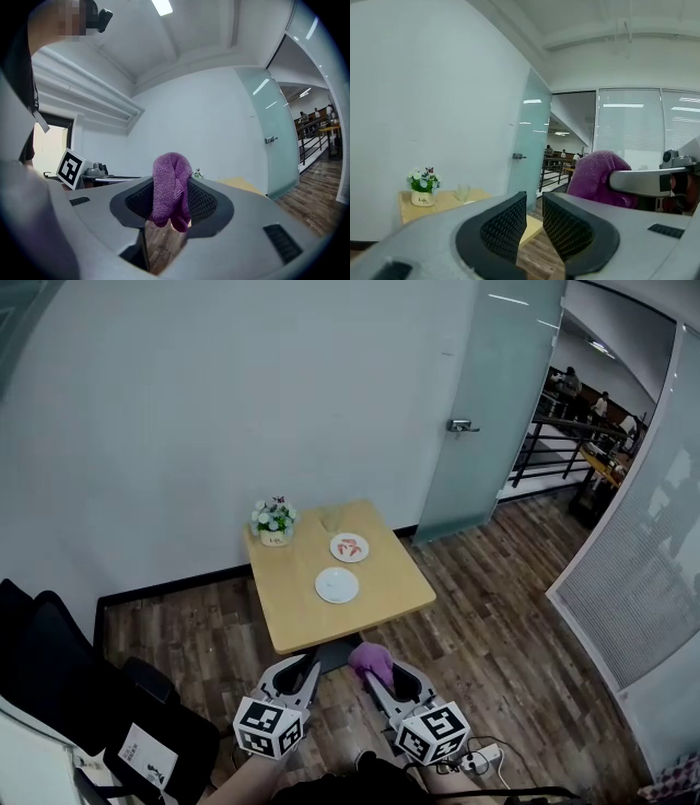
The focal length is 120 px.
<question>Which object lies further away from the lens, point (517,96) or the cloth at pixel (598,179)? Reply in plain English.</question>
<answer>It would be point (517,96).</answer>
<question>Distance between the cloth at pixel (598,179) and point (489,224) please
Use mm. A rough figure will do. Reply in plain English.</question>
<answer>roughly 122 millimeters</answer>
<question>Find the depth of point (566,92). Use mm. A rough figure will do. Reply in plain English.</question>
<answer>2222 millimeters, roughly.</answer>
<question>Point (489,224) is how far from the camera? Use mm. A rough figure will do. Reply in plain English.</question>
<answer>Somewhere near 66 millimeters.</answer>
